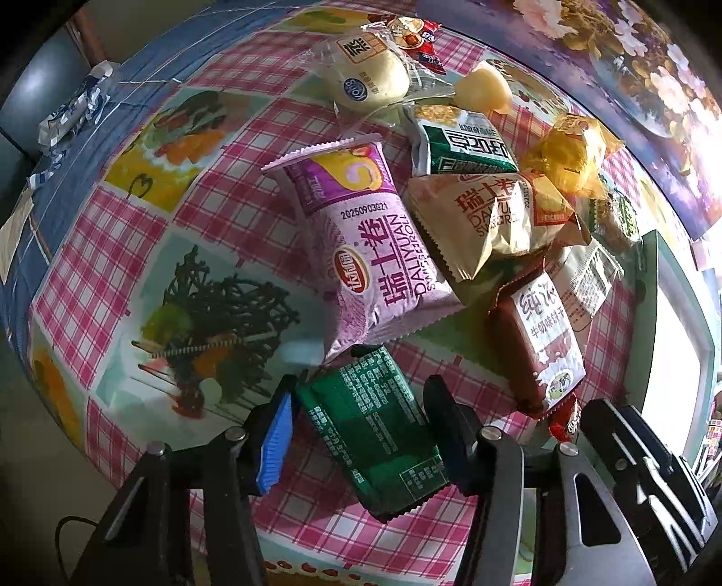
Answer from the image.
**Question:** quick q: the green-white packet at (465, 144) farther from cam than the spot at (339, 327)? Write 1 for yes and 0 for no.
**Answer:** 1

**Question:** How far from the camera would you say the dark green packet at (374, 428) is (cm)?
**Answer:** 9.8 cm

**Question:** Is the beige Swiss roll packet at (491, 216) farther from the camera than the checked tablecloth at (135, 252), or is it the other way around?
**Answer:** the checked tablecloth

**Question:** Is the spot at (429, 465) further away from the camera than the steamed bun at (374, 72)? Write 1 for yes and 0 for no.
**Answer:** 0

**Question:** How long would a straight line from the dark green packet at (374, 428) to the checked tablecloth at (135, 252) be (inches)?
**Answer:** 6.7 in

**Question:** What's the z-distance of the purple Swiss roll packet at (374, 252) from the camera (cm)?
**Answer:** 10.2 cm

